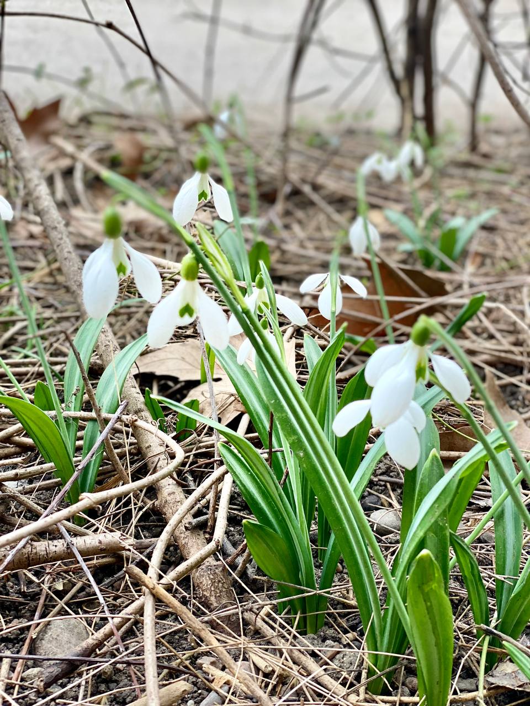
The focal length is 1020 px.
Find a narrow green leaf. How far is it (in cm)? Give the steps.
Location: (506, 534)
Opposite edges: (502, 617), (504, 452)
Apparent size = √((504 - 502)² + (617 - 452)²) = 165 px
Actual size ≈ 4.8 cm
Distance from the camera = focal length · actual size / apparent size = 1020 · 4.8 / 165 = 29.7 cm
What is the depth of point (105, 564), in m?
0.32
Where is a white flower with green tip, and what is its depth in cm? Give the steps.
Location: (114, 269)
Opposite edges: (104, 317), (116, 212)
Apparent size = √((116 - 104)² + (317 - 212)²) = 106 px
Actual size ≈ 2.7 cm
Distance from the camera = focal length · actual size / apparent size = 1020 · 2.7 / 106 = 26.0 cm
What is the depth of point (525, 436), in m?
0.40
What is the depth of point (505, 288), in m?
0.56
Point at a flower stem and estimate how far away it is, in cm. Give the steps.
Location: (372, 255)
Opposite edges: (357, 173), (391, 342)
Apparent size = √((391 - 357)² + (342 - 173)²) = 172 px
Actual size ≈ 7.7 cm
Distance from the camera = focal length · actual size / apparent size = 1020 · 7.7 / 172 = 45.7 cm
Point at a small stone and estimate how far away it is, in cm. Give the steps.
Location: (59, 638)
Opposite edges: (33, 652), (84, 625)
Apparent size = √((84 - 33)² + (652 - 625)²) = 58 px
Actual size ≈ 1.7 cm
Distance from the camera = focal length · actual size / apparent size = 1020 · 1.7 / 58 = 29.9 cm
